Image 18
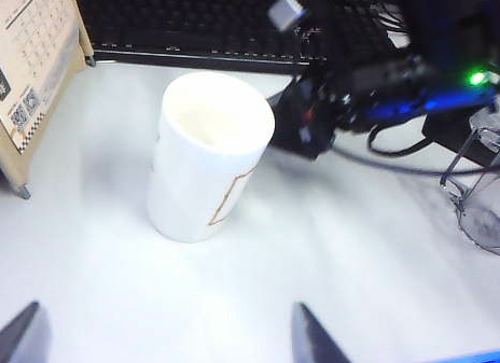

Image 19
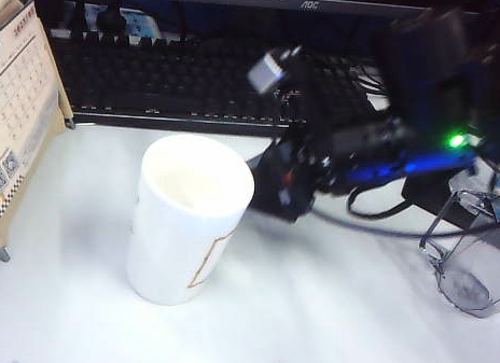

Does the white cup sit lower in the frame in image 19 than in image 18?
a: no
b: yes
b
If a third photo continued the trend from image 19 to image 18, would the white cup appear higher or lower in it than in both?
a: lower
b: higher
b
